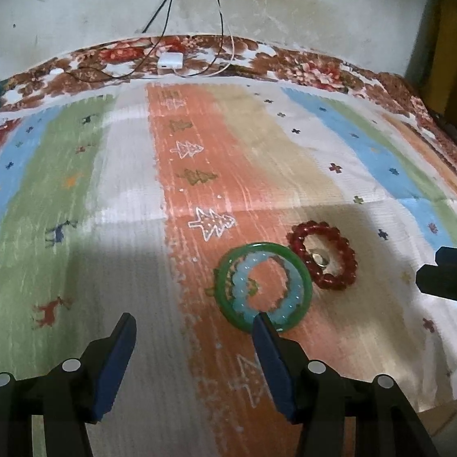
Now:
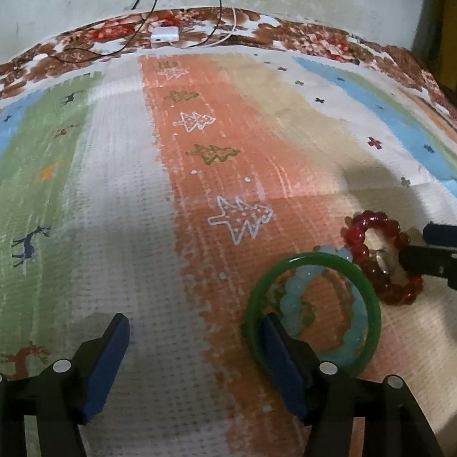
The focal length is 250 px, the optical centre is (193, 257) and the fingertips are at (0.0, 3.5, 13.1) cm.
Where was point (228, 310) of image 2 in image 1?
[197, 280]
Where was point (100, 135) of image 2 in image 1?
[113, 155]
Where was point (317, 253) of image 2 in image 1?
[264, 248]
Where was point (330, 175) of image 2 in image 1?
[285, 194]
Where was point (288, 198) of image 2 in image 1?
[248, 211]
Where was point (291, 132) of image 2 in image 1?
[261, 159]
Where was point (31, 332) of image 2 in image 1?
[60, 291]
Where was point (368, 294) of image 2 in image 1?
[304, 279]
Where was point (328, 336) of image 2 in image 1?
[267, 303]
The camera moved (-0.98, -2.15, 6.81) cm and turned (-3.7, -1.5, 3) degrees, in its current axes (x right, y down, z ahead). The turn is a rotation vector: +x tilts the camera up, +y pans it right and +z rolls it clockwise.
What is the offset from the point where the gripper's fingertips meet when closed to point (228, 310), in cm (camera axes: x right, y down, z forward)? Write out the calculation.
Same point in image 1: (197, 280)
Lens distortion: small
Corrected for the turn = (197, 280) rotated by (3.7, 1.5, -3) degrees = (204, 263)
Shift in y = 263 - 310 = -47 px
Pixels from centre = 263 - 257 = 6 px
Depth = (focal length * move down - pixels from centre * move ahead) / shift = (250 * (-2.15) - 6 * 6.81) / (-47) = (-537.5 - 40.86) / (-47) = -578.36 / (-47) = 12.3 cm
Right of the camera = (x - centre x) * depth / focal length = (228 - 193) * 12.3 / 250 = 1.7 cm
Down from the camera = (y - centre y) * depth / focal length = (310 - 257) * 12.3 / 250 = 2.6 cm
From the fingertips = (right, down, depth) - fingertips = (1.7, 2.6, 12.3) - (0.0, 3.5, 13.1) = (1.7, -0.9, -0.8) cm
Between the fingers? yes
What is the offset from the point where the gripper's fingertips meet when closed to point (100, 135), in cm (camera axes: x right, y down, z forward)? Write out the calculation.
Same point in image 1: (113, 155)
Lens distortion: too large to triangulate
Depth by eye ~ 21.1 cm
Right of the camera ~ -9.1 cm
Down from the camera ~ -11.9 cm
From the fingertips = (right, down, depth) - fingertips = (-9.1, -11.9, 21.1) - (0.0, 3.5, 13.1) = (-9.1, -15.4, 8.0) cm
Between the fingers? no
